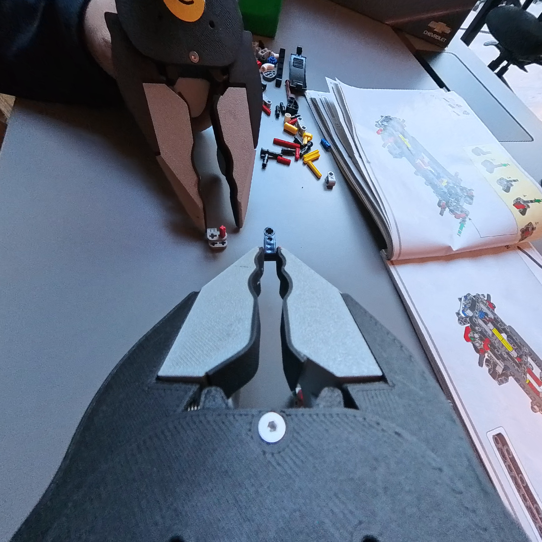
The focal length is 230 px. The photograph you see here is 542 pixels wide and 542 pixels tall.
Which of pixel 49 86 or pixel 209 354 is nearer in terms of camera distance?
pixel 209 354

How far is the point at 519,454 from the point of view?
16.3cm

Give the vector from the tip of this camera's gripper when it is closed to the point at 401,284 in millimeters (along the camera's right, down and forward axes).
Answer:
(119, 26, 54)

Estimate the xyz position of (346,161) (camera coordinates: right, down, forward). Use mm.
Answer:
(85, -124, 256)

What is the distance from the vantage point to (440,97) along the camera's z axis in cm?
31.8

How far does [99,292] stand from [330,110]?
32.8 centimetres

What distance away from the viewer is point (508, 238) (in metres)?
0.231

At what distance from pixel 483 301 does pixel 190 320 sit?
26.3 centimetres

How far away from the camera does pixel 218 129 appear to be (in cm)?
16.9

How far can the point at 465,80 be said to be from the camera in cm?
41.7

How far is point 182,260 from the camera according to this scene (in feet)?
0.609

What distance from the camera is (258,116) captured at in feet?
0.578

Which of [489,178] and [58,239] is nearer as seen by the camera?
[58,239]

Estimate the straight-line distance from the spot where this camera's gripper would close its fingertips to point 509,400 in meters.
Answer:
0.221

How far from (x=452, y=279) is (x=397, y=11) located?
56.5 cm

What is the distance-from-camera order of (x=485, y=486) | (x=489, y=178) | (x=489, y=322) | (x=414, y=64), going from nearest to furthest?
(x=485, y=486)
(x=489, y=322)
(x=489, y=178)
(x=414, y=64)

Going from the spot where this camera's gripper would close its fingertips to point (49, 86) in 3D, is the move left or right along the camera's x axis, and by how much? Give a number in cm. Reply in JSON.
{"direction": "left", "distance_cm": 21.2}

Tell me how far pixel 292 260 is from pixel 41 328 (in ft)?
0.560

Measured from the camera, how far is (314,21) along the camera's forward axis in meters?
0.415

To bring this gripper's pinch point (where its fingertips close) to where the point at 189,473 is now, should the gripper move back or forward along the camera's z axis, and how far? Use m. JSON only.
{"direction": "back", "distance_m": 0.110}

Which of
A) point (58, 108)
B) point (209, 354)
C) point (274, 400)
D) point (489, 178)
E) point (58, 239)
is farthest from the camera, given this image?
point (489, 178)

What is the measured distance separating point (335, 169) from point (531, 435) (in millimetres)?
283

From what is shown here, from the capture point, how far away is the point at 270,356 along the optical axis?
0.546 feet

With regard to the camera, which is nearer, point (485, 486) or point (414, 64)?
point (485, 486)

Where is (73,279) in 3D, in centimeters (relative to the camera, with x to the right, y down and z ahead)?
(-14.4, 0.6, 16.6)

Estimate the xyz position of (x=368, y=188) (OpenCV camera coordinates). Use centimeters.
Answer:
(9.9, -8.3, 23.1)

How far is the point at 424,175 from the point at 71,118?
376mm
